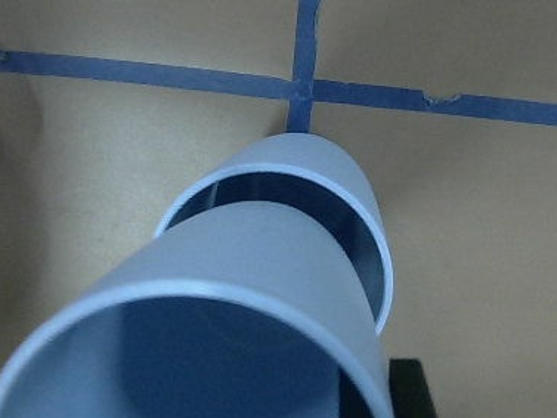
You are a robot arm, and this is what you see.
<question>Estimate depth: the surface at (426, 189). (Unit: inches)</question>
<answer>Somewhere near 12.3 in.</answer>
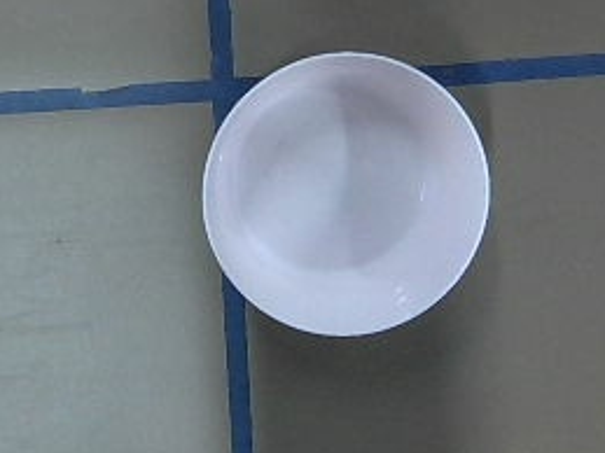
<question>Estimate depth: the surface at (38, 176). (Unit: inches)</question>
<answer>Somewhere near 19.0 in.</answer>
